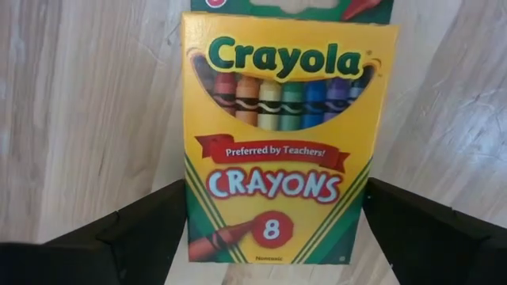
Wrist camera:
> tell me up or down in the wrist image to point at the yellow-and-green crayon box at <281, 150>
It has to go up to point at the yellow-and-green crayon box at <281, 150>.
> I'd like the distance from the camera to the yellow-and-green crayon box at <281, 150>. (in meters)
Roughly 0.091m.
